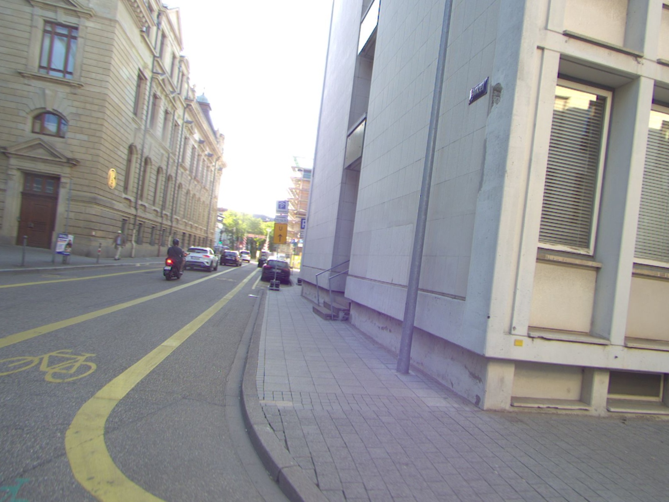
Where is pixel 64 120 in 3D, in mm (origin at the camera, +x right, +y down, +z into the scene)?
(-15697, -7301, 24120)

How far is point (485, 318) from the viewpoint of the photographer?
4411mm

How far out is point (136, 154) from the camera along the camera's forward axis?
1165 inches

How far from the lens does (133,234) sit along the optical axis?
30.0 meters

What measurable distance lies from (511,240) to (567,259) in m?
0.93

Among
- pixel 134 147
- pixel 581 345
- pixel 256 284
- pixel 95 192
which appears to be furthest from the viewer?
pixel 134 147

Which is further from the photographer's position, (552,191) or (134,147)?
(134,147)

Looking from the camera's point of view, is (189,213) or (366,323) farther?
(189,213)

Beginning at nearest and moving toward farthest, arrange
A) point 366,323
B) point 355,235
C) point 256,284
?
point 366,323 < point 355,235 < point 256,284

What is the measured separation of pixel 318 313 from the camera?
1100cm

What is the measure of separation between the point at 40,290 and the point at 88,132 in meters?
16.7

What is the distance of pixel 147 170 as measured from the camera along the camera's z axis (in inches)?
1297

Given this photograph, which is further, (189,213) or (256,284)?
(189,213)

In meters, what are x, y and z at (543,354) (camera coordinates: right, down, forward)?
(2.29, 1.10, 4.49)

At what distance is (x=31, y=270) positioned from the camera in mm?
14307

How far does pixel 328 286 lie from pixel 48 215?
64.8 feet

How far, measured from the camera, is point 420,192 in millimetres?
6561

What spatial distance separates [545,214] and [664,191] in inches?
73.3

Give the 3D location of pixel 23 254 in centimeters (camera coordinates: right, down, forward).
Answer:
(-1359, 15, 1797)

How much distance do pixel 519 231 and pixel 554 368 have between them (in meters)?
1.71

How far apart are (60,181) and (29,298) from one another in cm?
1785

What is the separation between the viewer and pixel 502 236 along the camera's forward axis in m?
4.39

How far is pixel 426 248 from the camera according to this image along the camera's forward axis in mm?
6091
